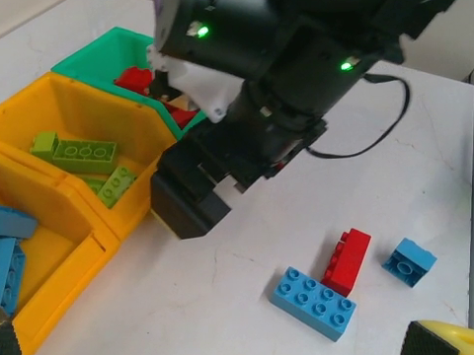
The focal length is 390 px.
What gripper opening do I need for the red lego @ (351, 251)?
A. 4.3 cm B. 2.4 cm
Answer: B.
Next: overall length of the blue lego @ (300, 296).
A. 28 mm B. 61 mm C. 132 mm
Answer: B.
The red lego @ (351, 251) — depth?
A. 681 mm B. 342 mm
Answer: B.
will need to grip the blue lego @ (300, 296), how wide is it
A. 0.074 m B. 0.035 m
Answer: B.
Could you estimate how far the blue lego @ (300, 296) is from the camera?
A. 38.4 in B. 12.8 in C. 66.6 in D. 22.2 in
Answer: B.
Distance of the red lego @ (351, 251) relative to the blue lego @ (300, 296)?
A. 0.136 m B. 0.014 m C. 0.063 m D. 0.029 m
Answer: C.
